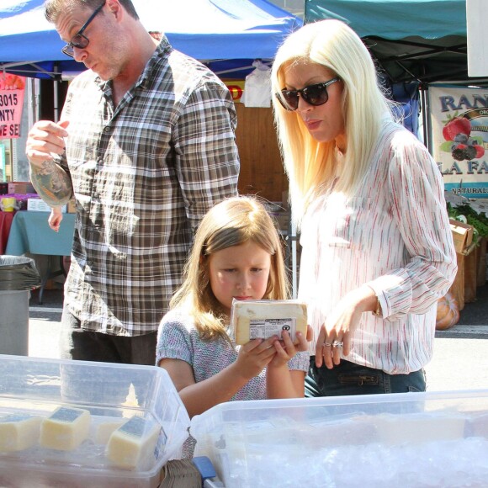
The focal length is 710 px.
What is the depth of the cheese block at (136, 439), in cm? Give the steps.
Endpoints: (107, 442), (157, 442)
Real size ≈ 7.4 cm
Apparent size = 157 - 107 = 50 px
Distance = focal length · real size / apparent size = 710 · 7.4 / 50 = 105.1 cm
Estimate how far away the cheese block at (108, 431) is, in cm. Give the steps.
Endpoints: (123, 419), (100, 444)
Real size ≈ 5.3 cm
Apparent size = √((123 - 100)² + (444 - 419)²) = 34 px
Distance = focal length · real size / apparent size = 710 · 5.3 / 34 = 110.7 cm
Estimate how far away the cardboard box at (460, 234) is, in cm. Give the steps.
Endpoints: (455, 220), (462, 254)
Real size ≈ 30.9 cm
Apparent size = √((462 - 455)² + (254 - 220)²) = 35 px
Distance = focal length · real size / apparent size = 710 · 30.9 / 35 = 626.8 cm
